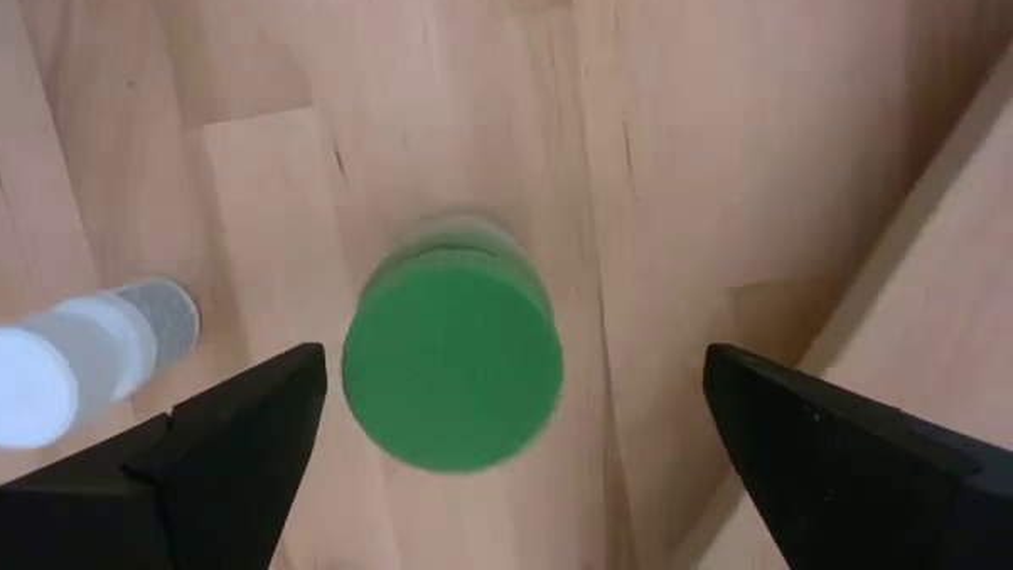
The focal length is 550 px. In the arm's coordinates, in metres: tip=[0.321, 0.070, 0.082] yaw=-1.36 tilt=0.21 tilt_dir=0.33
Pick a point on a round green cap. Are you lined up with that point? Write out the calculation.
Round green cap: pixel (452, 356)
Where the gripper would land: (523, 363)
Gap right in the picture ≈ -0.014 m
Gap up in the picture ≈ 0.003 m
Picture right, in the arm's axes = (cos(yaw), sin(yaw)) = (cos(-1.36), sin(-1.36)) = (0.209, -0.978)
Picture up, in the arm's axes = (-sin(yaw), cos(yaw)) = (0.978, 0.209)
Move = gap right · picture right + gap up · picture up = -0.014 · (0.209, -0.978) + 0.003 · (0.978, 0.209) = (0.000, 0.014) m
New position = tip + move = (0.321, 0.070) + (0.000, 0.014) = (0.321, 0.084) m
Distance to move = √(0.000² + 0.014²) = 0.014 m
Lined up (within 0.02 m)? 0.014 < 0.02, so yes
